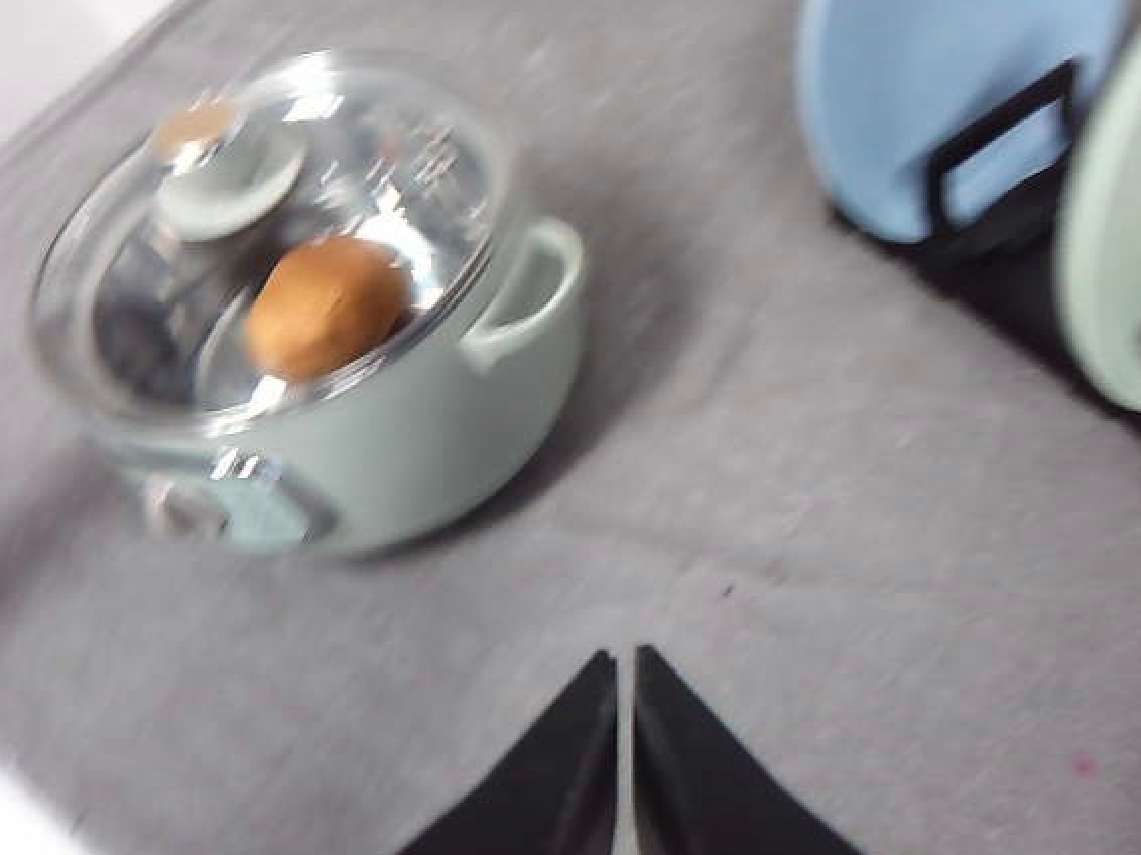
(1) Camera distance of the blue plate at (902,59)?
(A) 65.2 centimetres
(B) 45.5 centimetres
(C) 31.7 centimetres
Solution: (B) 45.5 centimetres
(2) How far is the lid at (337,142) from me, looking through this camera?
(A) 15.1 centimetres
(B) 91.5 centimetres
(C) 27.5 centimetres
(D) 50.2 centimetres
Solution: (D) 50.2 centimetres
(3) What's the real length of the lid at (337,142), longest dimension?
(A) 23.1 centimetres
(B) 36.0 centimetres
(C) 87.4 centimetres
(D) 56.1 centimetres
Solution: (A) 23.1 centimetres
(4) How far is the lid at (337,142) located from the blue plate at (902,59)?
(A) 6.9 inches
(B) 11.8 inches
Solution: (B) 11.8 inches
